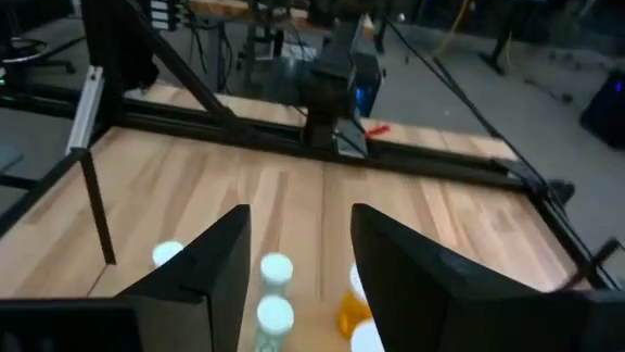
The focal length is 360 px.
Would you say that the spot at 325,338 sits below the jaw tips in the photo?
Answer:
yes
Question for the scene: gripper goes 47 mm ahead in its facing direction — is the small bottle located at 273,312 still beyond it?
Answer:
yes
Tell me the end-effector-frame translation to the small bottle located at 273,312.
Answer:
left 11 mm, down 133 mm, forward 103 mm
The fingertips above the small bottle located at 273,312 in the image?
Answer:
yes
